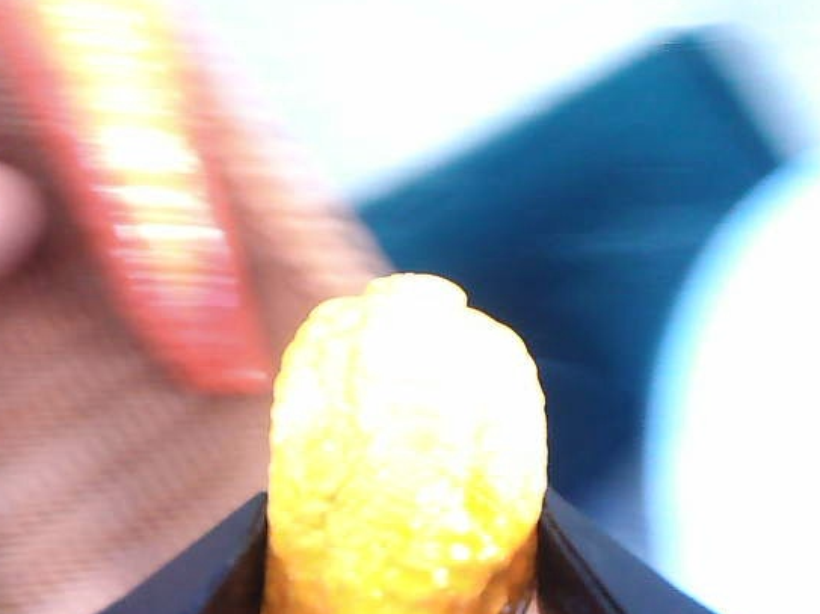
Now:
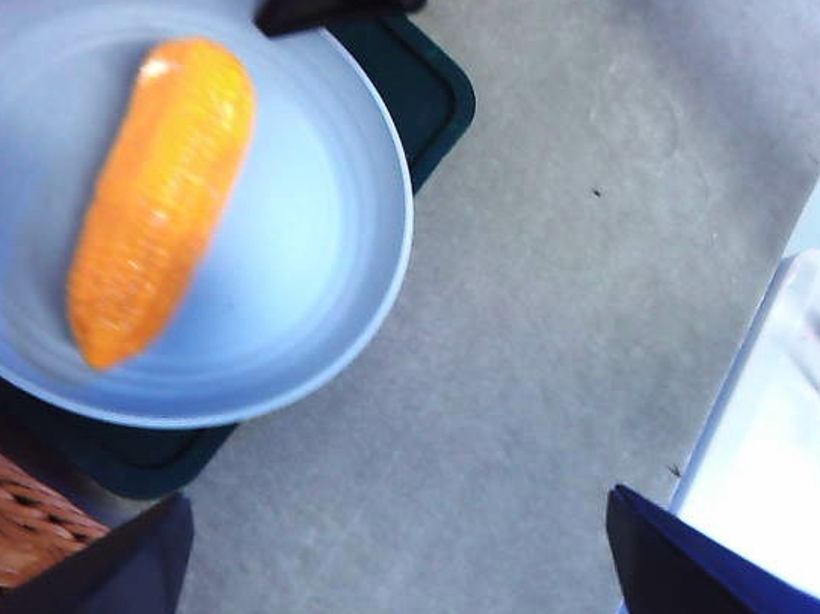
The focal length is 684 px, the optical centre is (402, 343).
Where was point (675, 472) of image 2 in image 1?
out of view
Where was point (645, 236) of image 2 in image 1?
out of view
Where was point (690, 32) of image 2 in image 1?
out of view
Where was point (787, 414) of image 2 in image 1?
out of view
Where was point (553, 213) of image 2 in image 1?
out of view
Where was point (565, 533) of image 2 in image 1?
out of view
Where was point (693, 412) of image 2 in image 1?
out of view
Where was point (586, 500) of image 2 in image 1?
out of view
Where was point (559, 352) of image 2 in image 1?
out of view
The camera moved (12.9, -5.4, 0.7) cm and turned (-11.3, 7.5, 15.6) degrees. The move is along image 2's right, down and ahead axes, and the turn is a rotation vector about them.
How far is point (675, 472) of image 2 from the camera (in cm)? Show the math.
Match in image 1: out of view, so can't triangulate
Depth ≈ 38.1 cm
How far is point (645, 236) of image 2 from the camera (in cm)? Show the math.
Match in image 1: out of view, so can't triangulate
Depth ≈ 40.5 cm
